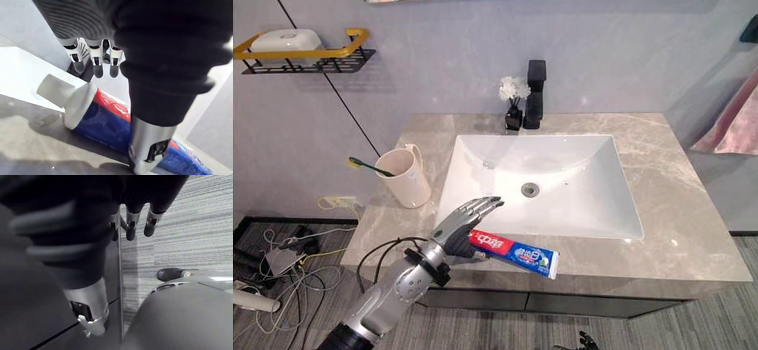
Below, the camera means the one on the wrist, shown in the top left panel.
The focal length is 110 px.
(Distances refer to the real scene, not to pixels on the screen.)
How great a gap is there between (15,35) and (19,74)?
29.1cm

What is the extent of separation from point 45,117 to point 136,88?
0.258 feet

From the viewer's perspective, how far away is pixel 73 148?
8.6 cm

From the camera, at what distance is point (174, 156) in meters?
0.119

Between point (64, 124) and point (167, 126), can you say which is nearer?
point (167, 126)

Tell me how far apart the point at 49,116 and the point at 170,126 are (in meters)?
0.103

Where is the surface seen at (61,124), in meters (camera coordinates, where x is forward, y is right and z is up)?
(0.105, -0.056, -0.032)

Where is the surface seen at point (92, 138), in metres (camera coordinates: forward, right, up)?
(0.099, -0.024, -0.043)

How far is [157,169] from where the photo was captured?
0.114 metres

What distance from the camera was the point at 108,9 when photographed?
0.054 metres

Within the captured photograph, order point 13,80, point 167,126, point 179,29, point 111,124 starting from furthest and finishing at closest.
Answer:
point 13,80 > point 111,124 > point 167,126 > point 179,29

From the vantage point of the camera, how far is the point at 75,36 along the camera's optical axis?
92mm

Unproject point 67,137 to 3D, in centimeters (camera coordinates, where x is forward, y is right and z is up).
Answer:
(9.1, -4.3, -3.8)

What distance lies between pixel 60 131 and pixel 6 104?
0.152 ft

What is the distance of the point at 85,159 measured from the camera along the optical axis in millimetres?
82

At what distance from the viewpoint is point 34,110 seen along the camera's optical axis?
0.091 m

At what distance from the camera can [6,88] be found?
4.24 inches

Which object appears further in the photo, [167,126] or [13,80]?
[13,80]

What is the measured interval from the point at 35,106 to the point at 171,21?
0.391ft

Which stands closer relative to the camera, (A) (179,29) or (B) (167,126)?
(A) (179,29)

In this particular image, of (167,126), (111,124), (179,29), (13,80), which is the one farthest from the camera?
(13,80)

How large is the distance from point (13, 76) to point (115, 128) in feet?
0.494

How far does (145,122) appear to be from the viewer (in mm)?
65
